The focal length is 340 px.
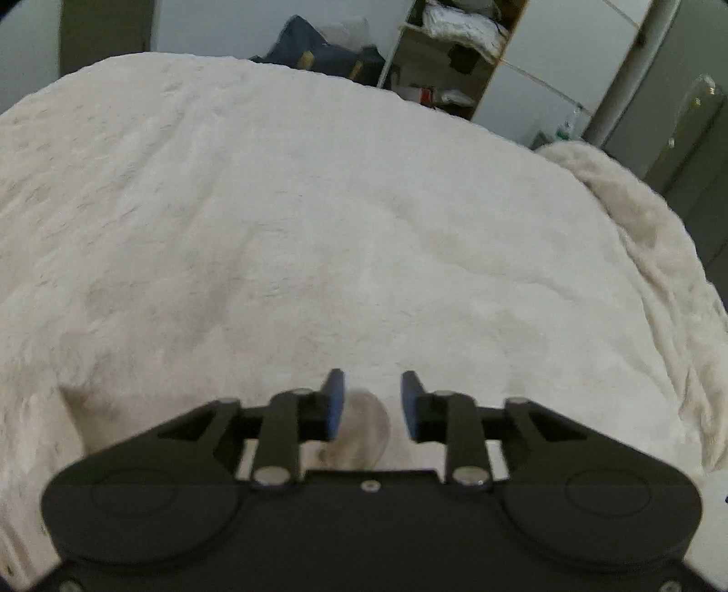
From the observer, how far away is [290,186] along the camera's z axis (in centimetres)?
40.1

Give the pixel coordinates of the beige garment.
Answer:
[364,433]

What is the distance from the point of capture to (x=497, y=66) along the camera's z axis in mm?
1192

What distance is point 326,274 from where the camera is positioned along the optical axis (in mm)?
328

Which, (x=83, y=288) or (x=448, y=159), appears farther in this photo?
(x=448, y=159)

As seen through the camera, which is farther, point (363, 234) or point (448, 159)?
point (448, 159)

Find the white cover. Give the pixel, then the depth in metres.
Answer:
(319, 205), 0.394 metres

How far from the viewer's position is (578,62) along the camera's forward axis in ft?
3.50

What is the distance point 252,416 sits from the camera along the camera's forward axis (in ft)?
0.28

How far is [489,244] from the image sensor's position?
448mm

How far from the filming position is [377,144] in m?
0.55

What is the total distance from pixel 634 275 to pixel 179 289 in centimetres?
74.8

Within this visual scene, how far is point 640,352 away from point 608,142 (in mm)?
1431

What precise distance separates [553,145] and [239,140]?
955 mm

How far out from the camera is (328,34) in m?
1.33

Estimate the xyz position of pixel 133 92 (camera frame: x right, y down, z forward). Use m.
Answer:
(-0.498, -0.433, 0.470)

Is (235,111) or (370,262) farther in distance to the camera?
(235,111)

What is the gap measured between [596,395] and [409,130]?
582mm

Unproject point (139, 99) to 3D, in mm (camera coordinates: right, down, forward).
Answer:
(-458, -393, 456)
